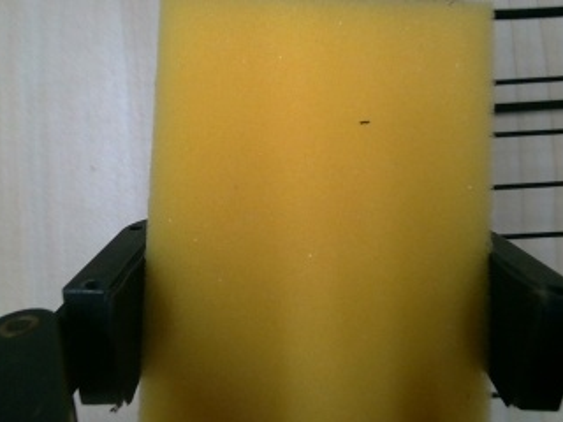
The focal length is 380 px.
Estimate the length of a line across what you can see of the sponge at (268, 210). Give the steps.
Actual size ≈ 6.2 cm
Edge pixels: (150, 209), (488, 213)
Size in the image = sqrt((488 - 150)^2 + (213 - 209)^2) = 338 px
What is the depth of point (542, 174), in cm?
16.4
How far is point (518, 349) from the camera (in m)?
0.07
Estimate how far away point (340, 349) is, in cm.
6.3
